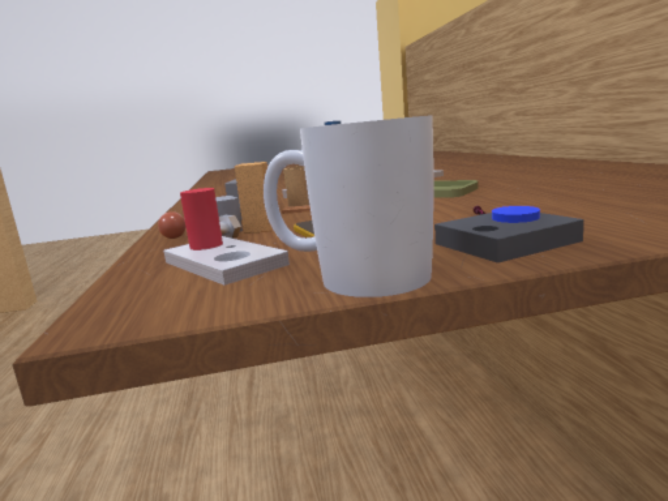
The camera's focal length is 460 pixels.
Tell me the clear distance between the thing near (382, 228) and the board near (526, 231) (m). 0.046 metres
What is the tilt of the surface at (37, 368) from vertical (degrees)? 0 degrees
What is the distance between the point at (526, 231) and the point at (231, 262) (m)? 0.227 metres
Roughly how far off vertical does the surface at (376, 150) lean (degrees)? 1 degree
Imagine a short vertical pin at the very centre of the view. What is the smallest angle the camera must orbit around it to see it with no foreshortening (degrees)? 15 degrees
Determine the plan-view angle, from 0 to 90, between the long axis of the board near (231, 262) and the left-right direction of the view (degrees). 49 degrees
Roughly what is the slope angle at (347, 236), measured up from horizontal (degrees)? 87 degrees
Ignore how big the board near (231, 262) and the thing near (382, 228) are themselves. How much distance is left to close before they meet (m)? 0.031 metres
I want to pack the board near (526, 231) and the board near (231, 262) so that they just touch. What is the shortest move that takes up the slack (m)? 0.129 metres
